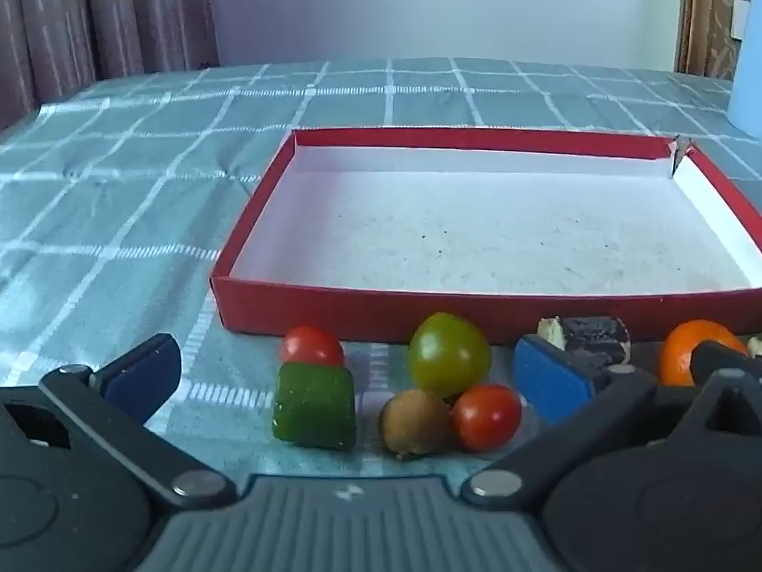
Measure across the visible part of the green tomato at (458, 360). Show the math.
Physical size ≈ 3.4 cm
Opposite edges: (410, 340), (487, 373)
Size in the image = √((487 − 410)² + (373 − 340)²) = 84 px
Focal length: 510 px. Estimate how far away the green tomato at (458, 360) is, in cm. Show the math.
Depth = focal length × physical size ÷ size in the image = 510 × 3.4 ÷ 84 = 20.6 cm
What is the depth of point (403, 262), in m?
0.285
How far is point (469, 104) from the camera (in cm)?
52.8
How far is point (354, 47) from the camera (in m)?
1.268
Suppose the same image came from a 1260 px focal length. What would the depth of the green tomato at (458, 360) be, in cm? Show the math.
Depth = focal length × physical size ÷ size in the image = 1260 × 3.4 ÷ 84 = 51.0 cm
